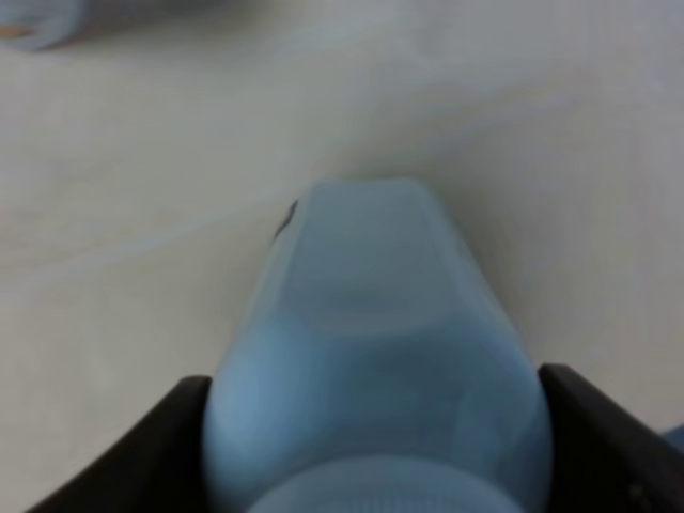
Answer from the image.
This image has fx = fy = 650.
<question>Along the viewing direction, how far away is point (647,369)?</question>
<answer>Roughly 35.7 centimetres.</answer>
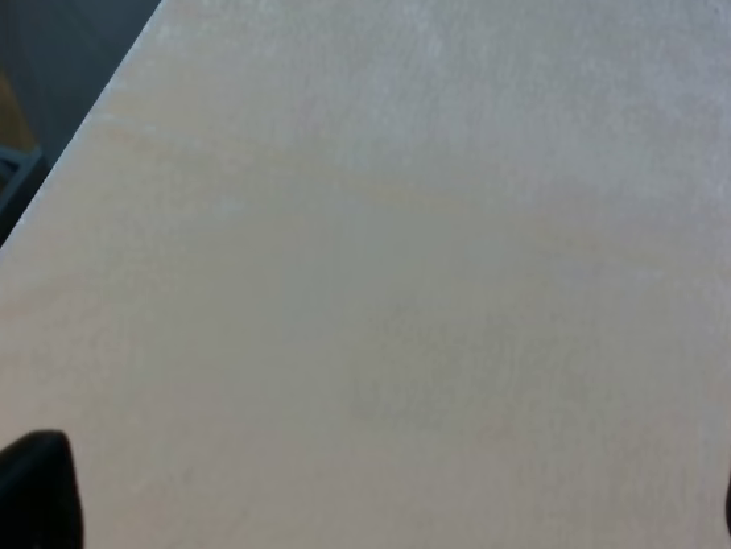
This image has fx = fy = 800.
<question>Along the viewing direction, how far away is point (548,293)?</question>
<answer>Roughly 39.6 centimetres.</answer>
